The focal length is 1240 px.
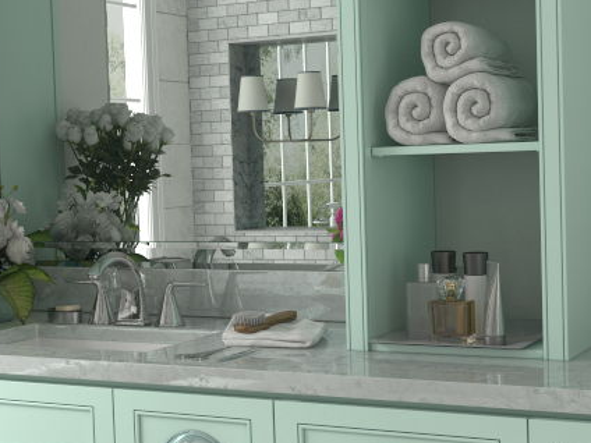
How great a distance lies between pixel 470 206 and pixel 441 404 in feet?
2.58

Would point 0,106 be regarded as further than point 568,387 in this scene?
Yes

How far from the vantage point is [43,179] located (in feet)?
12.1

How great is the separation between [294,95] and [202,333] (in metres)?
0.68

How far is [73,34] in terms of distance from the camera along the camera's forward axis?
3.60m

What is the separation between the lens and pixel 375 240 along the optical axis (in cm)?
279

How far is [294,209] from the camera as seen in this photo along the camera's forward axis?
3.30 m

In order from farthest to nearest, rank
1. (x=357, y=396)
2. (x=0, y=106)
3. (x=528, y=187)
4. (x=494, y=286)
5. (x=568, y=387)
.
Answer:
(x=0, y=106)
(x=528, y=187)
(x=494, y=286)
(x=357, y=396)
(x=568, y=387)

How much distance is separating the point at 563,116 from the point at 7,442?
147 centimetres

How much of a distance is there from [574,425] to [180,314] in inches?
51.7

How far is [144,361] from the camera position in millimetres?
2706

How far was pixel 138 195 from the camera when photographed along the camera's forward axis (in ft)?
11.6

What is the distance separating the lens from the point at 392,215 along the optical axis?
9.45 feet

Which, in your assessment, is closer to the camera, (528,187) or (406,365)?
(406,365)

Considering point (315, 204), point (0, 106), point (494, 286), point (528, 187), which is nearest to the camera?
point (494, 286)

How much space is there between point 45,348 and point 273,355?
586 mm

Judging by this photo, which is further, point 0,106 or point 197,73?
point 0,106

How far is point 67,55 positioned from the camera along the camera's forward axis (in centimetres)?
362

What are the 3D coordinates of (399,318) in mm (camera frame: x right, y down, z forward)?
(244, 228, 2915)

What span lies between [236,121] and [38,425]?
101 cm

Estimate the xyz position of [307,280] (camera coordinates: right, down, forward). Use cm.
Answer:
(3, 16, 328)

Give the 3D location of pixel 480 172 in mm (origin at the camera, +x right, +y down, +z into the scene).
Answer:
(457, -122, 3068)

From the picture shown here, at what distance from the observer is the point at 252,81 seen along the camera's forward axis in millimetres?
3338
